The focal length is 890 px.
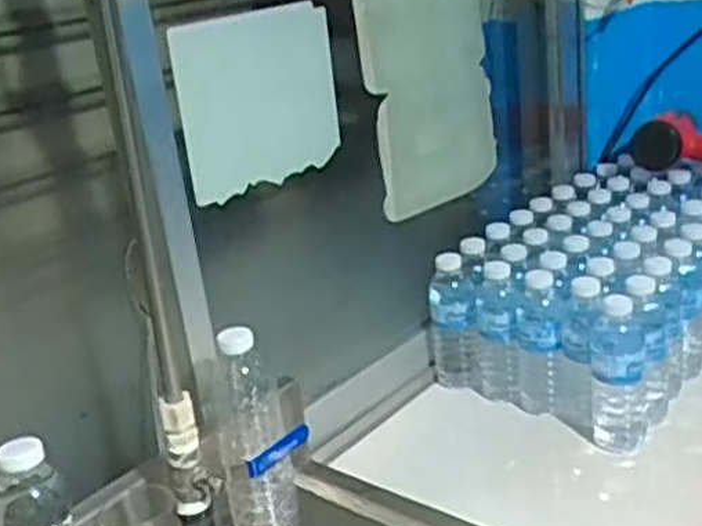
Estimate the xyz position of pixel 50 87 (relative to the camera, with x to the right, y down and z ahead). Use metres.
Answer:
(-0.335, -0.196, 1.000)

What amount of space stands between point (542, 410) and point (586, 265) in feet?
0.59

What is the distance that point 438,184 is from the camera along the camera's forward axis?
3.642ft

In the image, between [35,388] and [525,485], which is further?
[525,485]

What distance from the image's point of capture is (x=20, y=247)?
36.80 inches

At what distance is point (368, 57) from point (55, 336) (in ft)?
1.52

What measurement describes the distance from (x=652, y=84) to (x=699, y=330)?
17.94 inches

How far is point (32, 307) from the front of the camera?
0.92m

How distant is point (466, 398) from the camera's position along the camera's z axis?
109.8cm

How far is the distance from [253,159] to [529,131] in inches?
24.48

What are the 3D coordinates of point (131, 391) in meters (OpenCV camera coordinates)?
(-0.210, 0.123, 0.858)

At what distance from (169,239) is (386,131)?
34.8cm

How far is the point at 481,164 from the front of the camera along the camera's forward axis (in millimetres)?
1149

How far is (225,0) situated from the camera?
1.16 m

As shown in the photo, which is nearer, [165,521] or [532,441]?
[165,521]

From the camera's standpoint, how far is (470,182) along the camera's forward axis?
3.699 ft

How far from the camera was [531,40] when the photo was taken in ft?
4.58

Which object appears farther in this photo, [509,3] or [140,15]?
[509,3]

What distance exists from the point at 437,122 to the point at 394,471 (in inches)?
17.13

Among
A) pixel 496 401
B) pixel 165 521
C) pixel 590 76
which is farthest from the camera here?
pixel 590 76

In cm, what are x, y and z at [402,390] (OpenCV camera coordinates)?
(6.4, 15.7, 109.3)

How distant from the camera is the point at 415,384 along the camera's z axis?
1.10 metres

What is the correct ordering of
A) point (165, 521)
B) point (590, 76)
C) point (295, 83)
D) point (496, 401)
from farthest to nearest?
1. point (590, 76)
2. point (496, 401)
3. point (295, 83)
4. point (165, 521)
